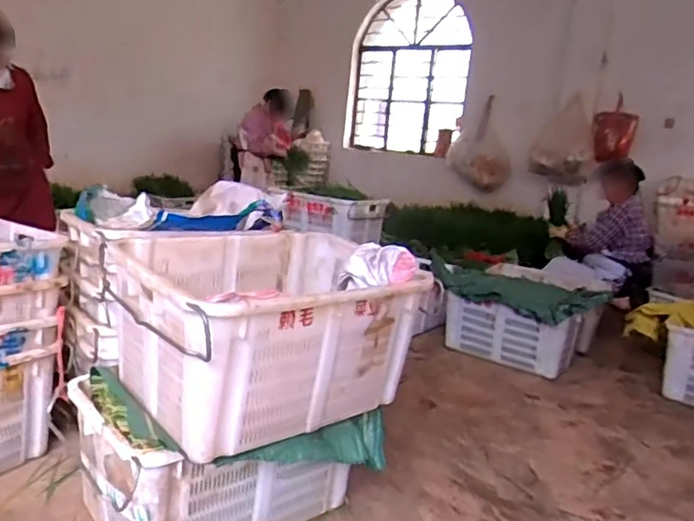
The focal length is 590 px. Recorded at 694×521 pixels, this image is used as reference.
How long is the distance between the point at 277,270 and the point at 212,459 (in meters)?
0.610

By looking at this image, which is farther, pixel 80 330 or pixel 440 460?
pixel 440 460

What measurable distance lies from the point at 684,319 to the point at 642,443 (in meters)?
0.648

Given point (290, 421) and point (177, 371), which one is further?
point (290, 421)

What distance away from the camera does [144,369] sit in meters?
1.241

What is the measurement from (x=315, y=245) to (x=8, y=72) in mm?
1579

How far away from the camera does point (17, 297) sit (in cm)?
152.2

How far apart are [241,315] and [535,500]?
1151 mm

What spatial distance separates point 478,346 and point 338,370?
151.1cm

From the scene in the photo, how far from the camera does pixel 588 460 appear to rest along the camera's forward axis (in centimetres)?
196.4

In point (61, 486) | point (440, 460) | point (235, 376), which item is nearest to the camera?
point (235, 376)

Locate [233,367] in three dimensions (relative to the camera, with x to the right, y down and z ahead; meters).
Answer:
(-0.211, 0.200, 1.096)

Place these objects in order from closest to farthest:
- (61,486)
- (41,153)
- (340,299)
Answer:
(340,299), (61,486), (41,153)

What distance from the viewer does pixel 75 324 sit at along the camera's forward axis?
5.536 feet

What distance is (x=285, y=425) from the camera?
1254 millimetres

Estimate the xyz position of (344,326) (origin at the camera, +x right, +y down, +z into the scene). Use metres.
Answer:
(-0.004, 0.141, 1.261)

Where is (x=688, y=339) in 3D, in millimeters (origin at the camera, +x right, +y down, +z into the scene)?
(1398, 324, 2412)

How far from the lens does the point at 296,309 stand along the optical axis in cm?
115.2

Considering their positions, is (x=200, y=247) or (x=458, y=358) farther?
(x=458, y=358)

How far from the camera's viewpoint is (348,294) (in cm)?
124.6

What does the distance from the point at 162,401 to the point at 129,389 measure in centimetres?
13.2

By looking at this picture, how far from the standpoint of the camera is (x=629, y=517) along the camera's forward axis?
166.6 cm

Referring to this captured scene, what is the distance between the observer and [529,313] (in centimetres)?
260.0
